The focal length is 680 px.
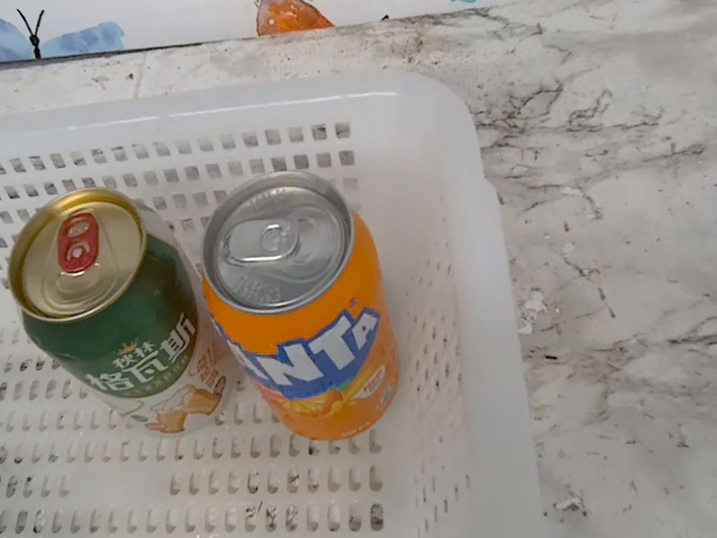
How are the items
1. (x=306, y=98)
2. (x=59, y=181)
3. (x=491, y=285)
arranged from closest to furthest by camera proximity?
(x=491, y=285) < (x=306, y=98) < (x=59, y=181)

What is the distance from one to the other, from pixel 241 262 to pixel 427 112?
3.93 inches

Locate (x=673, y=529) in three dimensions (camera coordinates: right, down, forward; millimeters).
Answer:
(124, 97, 285)

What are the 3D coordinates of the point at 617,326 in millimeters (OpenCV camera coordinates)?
(119, 25, 333)

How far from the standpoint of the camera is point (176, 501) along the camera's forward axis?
0.303 m

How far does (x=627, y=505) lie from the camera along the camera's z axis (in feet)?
0.955

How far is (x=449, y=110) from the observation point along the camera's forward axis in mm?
272

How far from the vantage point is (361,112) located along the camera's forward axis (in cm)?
28.9

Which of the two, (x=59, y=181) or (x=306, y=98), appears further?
(x=59, y=181)

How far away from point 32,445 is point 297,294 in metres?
0.191

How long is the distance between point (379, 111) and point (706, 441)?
0.620ft

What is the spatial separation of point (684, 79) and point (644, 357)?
168mm

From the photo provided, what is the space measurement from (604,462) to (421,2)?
0.296 m

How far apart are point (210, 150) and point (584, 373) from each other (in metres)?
0.194

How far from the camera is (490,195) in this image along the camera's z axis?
9.83 inches

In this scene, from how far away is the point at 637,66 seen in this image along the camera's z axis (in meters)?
0.414

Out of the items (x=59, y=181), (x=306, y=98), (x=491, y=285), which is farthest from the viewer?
(x=59, y=181)

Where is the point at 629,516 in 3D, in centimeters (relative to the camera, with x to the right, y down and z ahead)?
(10.9, 9.4, 28.9)

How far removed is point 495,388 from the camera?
0.211 meters

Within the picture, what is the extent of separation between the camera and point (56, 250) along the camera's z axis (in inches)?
9.38

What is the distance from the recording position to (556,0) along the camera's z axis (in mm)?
449

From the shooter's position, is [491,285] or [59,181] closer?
[491,285]
